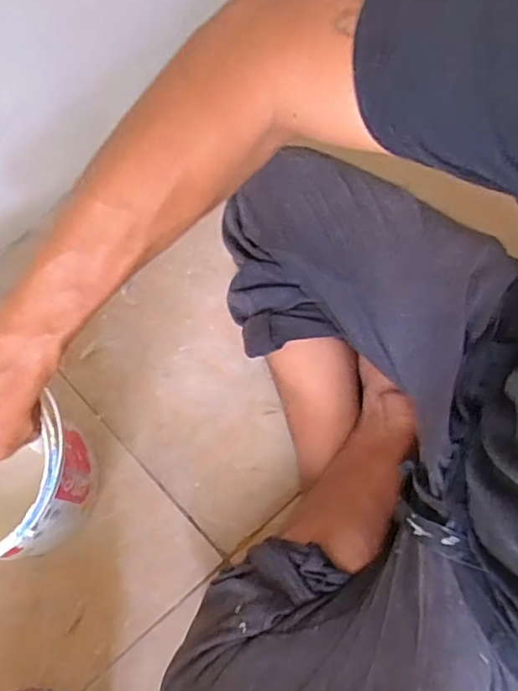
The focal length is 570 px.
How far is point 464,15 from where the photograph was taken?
0.27m

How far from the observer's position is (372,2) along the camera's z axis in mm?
280

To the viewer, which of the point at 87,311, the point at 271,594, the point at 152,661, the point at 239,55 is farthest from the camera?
the point at 152,661

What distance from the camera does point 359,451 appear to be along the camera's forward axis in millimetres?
585

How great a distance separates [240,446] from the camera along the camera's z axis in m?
0.65

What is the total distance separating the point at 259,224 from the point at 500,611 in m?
0.41

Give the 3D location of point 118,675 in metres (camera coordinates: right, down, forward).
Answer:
(-0.151, 0.356, 0.560)

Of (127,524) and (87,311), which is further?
(127,524)

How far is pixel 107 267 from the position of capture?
1.124 ft

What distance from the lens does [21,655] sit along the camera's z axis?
0.56 meters

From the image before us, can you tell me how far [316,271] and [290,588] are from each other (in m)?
0.30

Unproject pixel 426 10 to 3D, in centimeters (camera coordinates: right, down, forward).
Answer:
(6.8, -13.7, 27.2)

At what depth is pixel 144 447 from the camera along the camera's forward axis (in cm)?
64.4

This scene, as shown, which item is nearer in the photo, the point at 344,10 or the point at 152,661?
the point at 344,10

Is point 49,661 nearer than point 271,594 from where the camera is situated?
No

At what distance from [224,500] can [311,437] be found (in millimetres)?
125

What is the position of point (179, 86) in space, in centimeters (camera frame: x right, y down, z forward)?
(-4.4, -13.2, 32.4)

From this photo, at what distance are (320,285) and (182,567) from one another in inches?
13.21

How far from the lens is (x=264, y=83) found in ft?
1.02

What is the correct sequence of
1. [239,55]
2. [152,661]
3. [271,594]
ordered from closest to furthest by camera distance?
[239,55] < [271,594] < [152,661]

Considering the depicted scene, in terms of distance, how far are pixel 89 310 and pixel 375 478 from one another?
0.34m

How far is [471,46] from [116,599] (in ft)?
1.87

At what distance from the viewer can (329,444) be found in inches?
23.59
